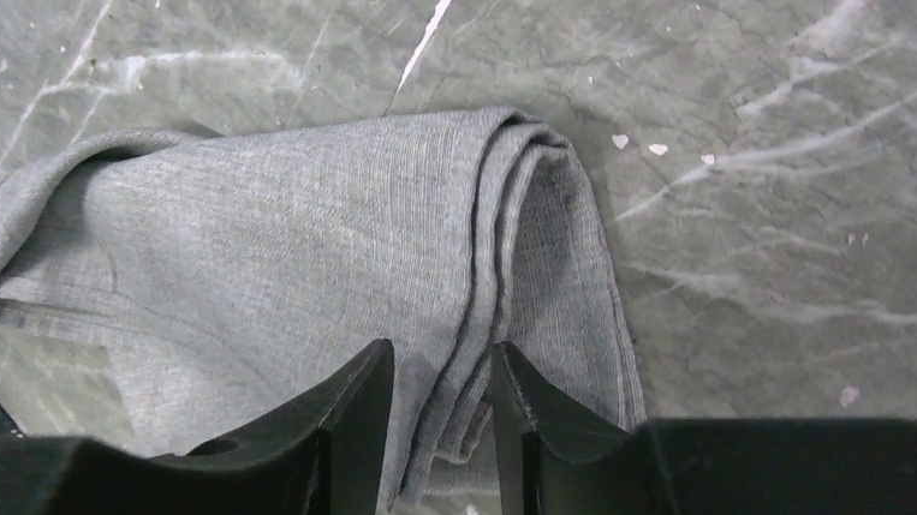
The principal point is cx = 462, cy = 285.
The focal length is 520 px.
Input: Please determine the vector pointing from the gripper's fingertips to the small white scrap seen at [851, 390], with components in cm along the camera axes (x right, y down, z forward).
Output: [11.1, 1.0, -1.0]
